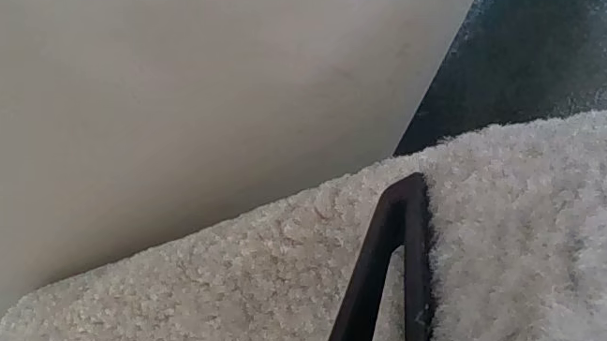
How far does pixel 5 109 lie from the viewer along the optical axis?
15.3cm

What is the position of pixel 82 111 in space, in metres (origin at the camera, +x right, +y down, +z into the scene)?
(-0.053, -0.014, 0.161)

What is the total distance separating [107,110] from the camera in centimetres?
16.4

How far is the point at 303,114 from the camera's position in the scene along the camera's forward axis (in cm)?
18.8

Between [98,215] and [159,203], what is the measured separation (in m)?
0.017

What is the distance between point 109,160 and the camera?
17.4cm

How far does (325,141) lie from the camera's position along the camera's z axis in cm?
19.9

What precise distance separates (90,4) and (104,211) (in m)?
0.064

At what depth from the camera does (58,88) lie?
155 mm

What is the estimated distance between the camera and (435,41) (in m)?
0.190

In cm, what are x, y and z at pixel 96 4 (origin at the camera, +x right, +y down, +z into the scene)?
(-4.3, -3.6, 14.4)

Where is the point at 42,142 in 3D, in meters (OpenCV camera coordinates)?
(-0.063, -0.006, 0.163)

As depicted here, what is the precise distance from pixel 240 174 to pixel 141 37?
5.6cm

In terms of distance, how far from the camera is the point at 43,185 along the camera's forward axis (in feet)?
0.563

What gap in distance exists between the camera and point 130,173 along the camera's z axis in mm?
180
